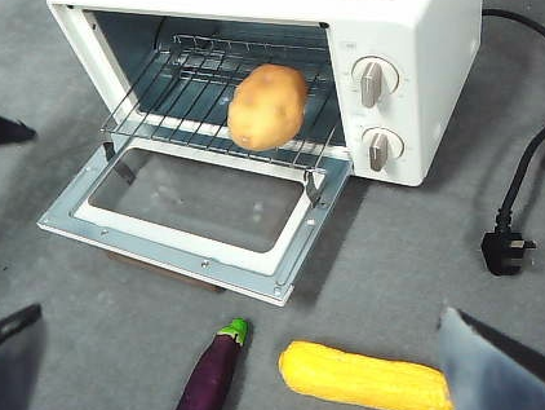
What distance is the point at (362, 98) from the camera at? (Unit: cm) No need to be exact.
46 cm
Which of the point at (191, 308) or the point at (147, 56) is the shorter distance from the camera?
the point at (191, 308)
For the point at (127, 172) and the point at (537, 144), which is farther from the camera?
the point at (127, 172)
